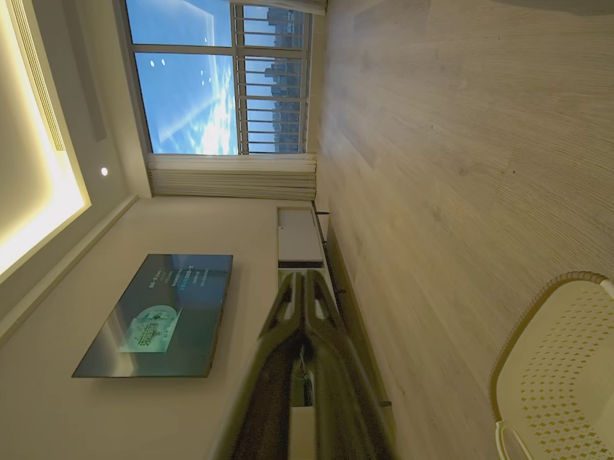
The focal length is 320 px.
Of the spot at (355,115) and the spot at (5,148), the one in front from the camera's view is the spot at (355,115).
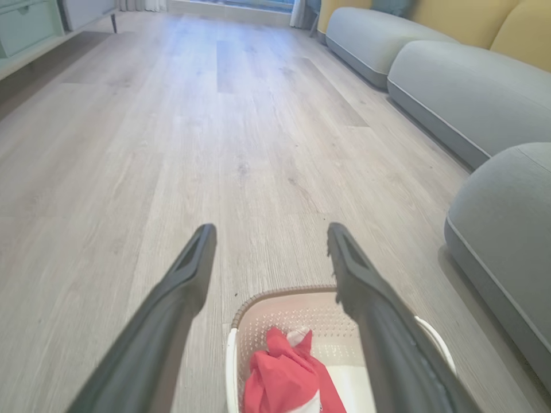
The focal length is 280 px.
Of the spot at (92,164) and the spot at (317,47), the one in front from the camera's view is the spot at (92,164).
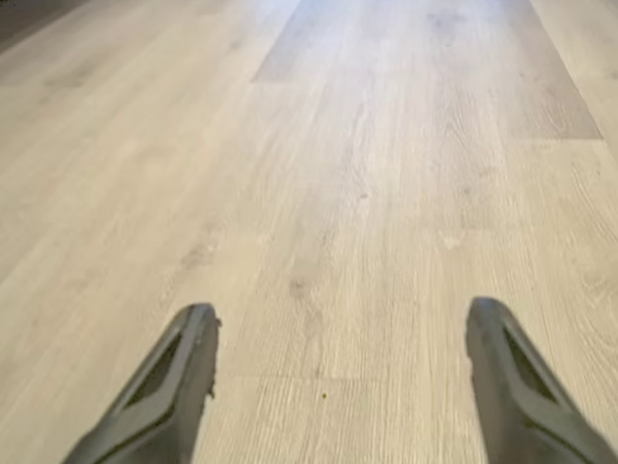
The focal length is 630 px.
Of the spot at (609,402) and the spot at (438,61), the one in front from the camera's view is the spot at (609,402).
